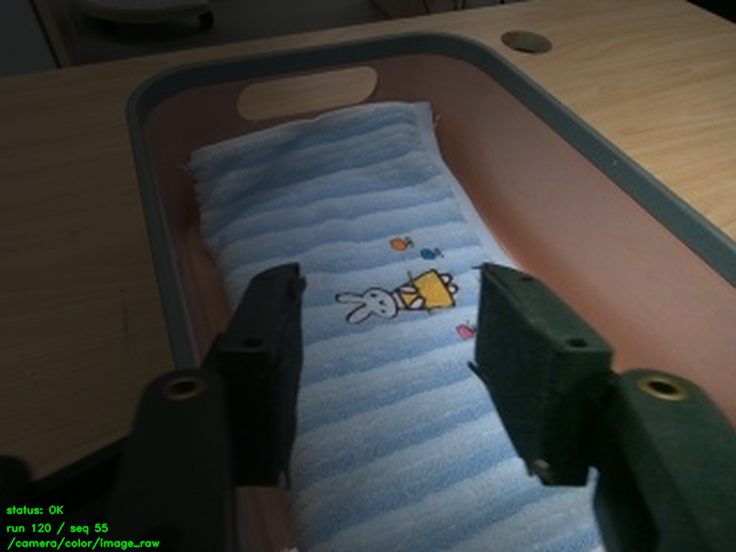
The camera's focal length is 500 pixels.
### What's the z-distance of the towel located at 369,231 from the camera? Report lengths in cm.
about 26.7 cm

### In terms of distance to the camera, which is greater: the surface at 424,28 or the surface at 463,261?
the surface at 424,28

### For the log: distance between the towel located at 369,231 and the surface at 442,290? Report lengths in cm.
about 5.1 cm

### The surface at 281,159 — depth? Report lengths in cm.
about 27.6 cm

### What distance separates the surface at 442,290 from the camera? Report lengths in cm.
about 24.8 cm

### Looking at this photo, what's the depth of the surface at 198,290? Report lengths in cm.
about 25.9 cm

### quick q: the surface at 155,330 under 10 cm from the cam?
no

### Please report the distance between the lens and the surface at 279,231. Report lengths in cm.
about 26.2 cm

